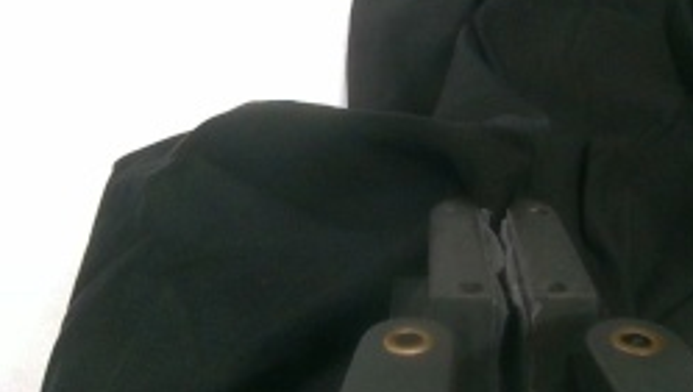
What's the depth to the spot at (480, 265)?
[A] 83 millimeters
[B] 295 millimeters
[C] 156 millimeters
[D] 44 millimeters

A

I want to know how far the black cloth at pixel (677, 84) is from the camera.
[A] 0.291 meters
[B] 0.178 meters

B

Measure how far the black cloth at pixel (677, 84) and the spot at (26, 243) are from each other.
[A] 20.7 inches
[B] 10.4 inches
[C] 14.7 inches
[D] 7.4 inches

D

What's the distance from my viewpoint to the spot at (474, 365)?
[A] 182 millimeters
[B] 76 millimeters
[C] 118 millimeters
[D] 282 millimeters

B

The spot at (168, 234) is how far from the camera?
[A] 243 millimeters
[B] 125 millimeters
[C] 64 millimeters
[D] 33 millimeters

B

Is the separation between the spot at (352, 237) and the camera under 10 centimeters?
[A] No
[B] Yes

A

